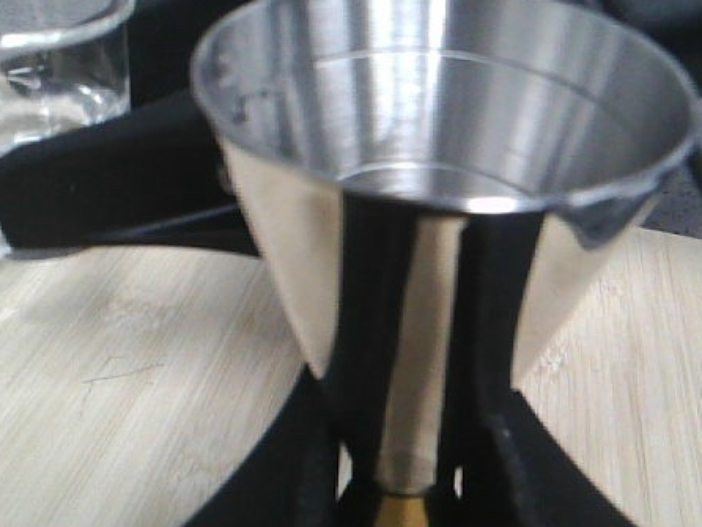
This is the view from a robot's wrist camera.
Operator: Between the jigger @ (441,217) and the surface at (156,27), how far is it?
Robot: ~16.7 cm
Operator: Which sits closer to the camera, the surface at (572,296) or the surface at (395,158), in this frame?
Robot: the surface at (572,296)
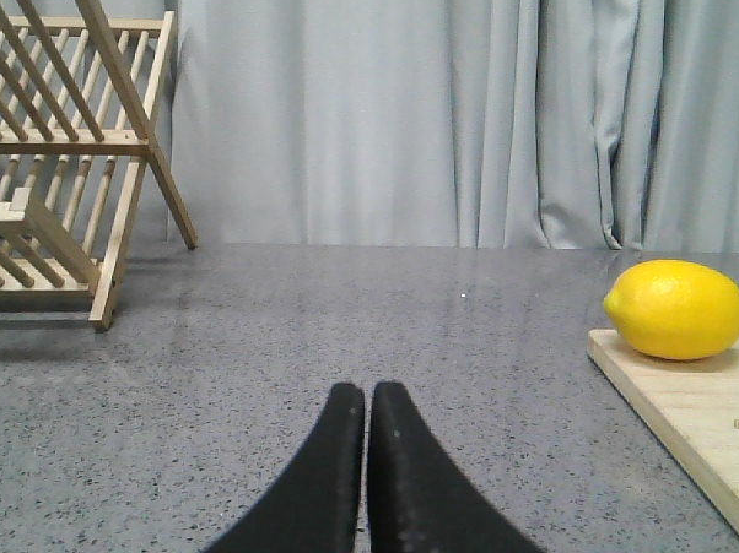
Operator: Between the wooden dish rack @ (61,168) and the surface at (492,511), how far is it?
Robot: ~60.9 cm
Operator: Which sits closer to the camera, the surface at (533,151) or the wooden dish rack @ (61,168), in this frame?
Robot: the wooden dish rack @ (61,168)
